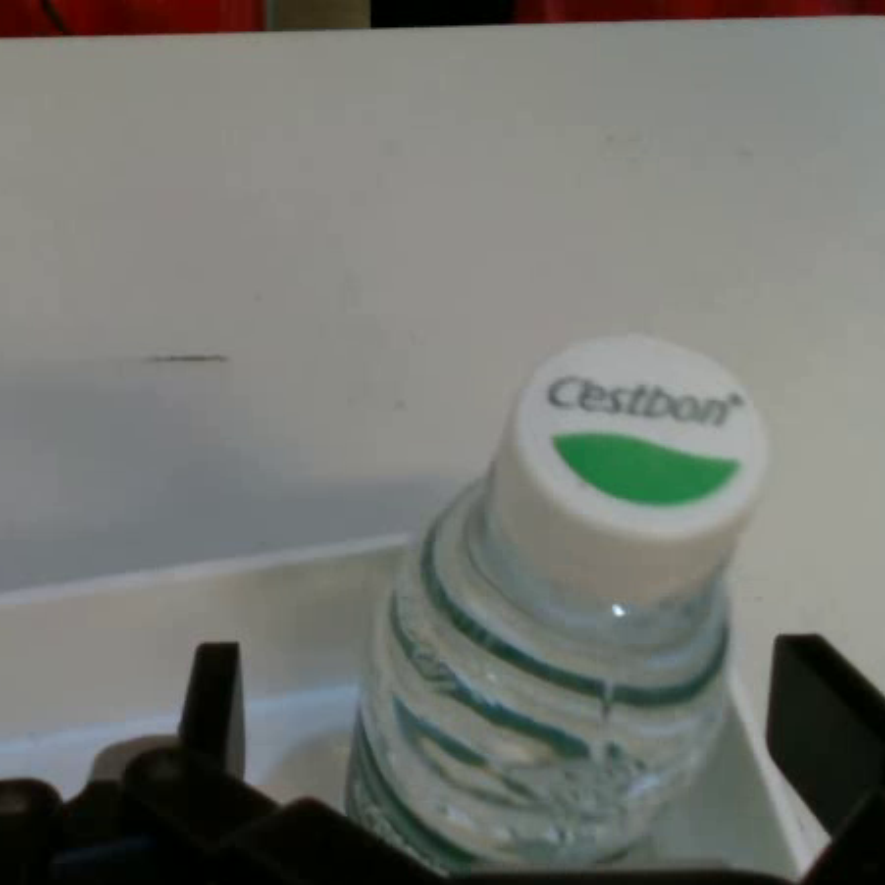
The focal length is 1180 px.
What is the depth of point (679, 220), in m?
0.428
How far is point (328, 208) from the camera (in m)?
0.433
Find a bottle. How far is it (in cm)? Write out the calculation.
Location: (577, 650)
Endpoints: (394, 580), (728, 638)
Apparent span = √((728 − 394)² + (638 − 580)²) = 339 px
Actual span ≈ 5.1 cm
Distance = focal length × actual span / apparent span = 1180 × 5.1 / 339 = 17.8 cm
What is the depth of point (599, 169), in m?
0.442
